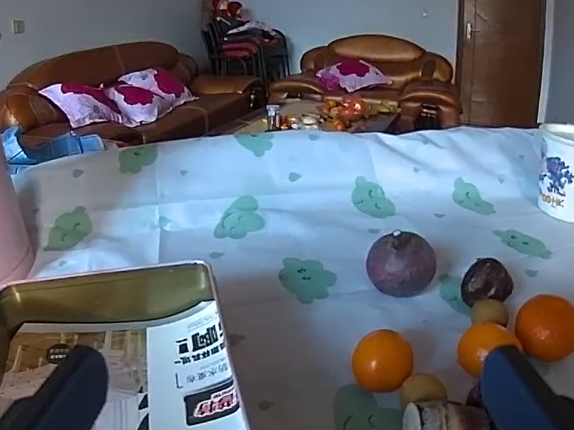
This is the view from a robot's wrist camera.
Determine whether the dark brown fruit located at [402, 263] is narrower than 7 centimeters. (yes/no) Yes
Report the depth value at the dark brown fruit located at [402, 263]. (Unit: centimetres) 31 centimeters
